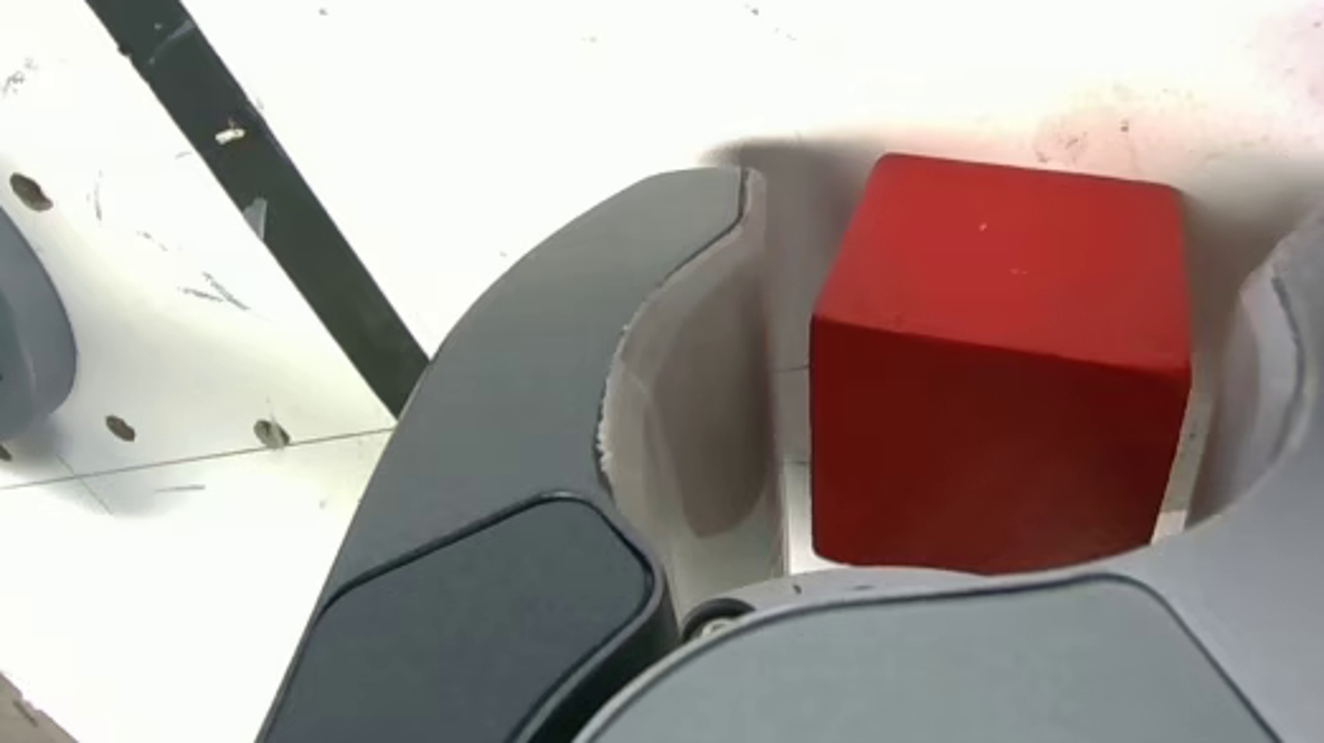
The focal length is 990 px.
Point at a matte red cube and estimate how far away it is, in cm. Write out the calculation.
Location: (1000, 358)
Edges: (811, 354), (1188, 382)
Apparent size = √((1188 − 811)² + (382 − 354)²) = 378 px
True size ≈ 3.9 cm
Depth = focal length × true size ÷ apparent size = 990 × 3.9 ÷ 378 = 10.2 cm
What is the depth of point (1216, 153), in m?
0.125
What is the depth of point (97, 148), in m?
0.188
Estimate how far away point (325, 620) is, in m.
0.069
